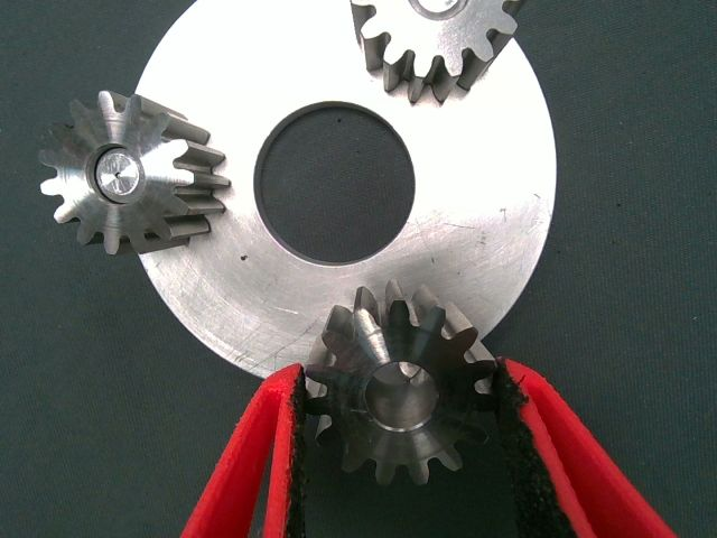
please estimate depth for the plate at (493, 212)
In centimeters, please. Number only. 13.2
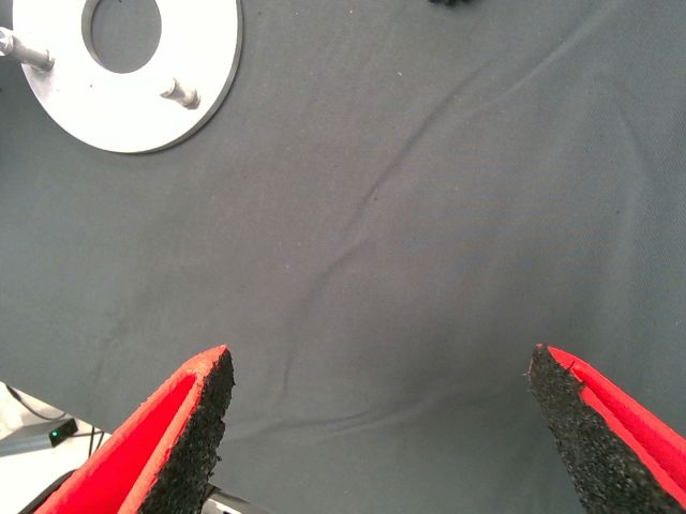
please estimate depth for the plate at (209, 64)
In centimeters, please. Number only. 21.6
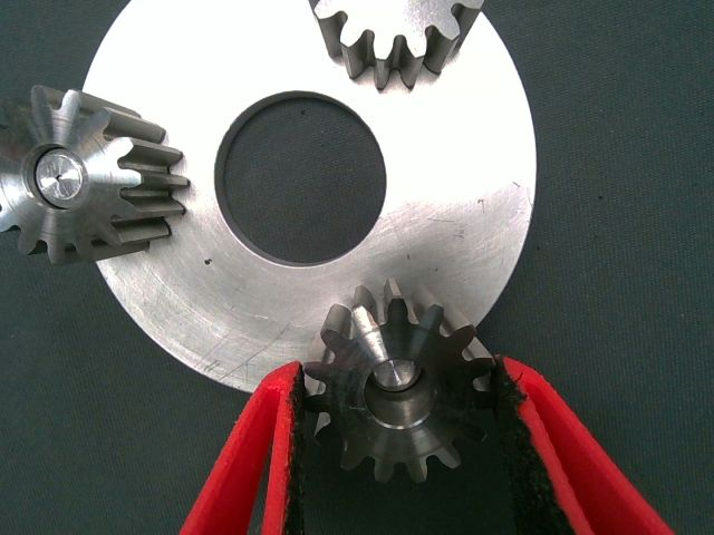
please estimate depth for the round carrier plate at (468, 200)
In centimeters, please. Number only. 12.2
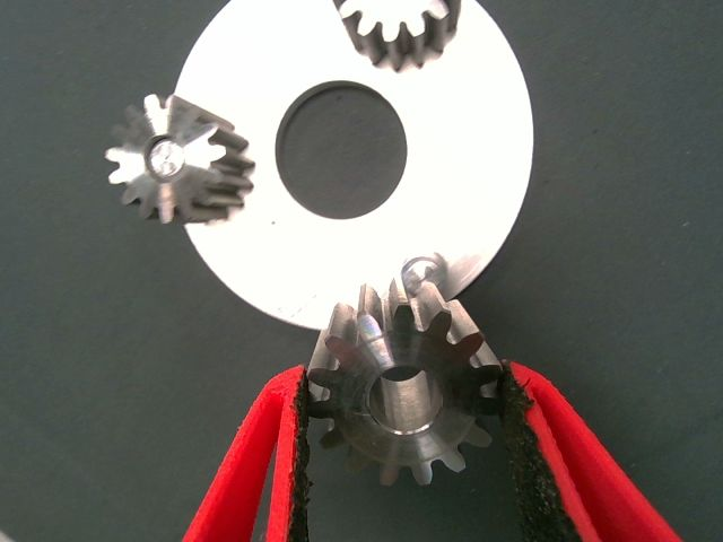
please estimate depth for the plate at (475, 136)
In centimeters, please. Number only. 15.1
